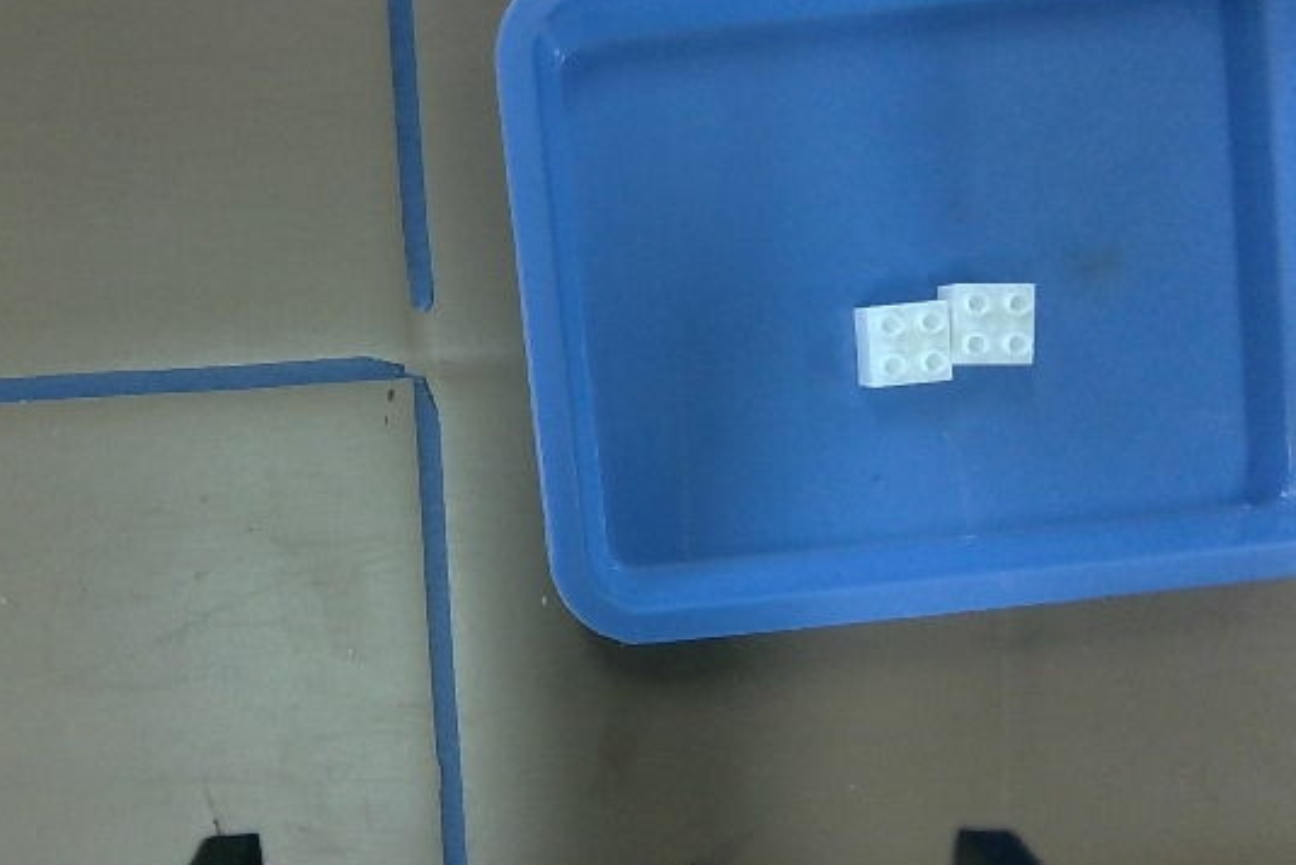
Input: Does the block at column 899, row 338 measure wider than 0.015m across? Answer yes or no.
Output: Yes
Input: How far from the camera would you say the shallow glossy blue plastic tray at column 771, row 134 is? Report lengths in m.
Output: Approximately 0.458m
